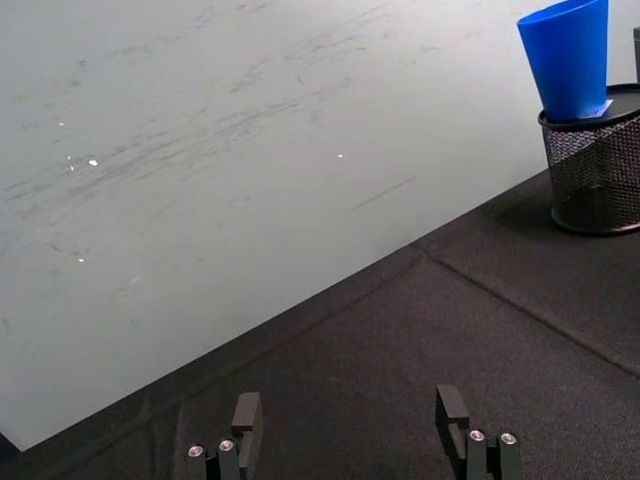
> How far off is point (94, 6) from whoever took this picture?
21.2 inches.
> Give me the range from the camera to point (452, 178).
29.7 inches.
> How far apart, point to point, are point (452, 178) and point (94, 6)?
22.6 inches.
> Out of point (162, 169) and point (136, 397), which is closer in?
Point (136, 397).
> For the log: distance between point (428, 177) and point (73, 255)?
21.7 inches.
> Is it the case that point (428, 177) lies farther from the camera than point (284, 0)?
Yes.
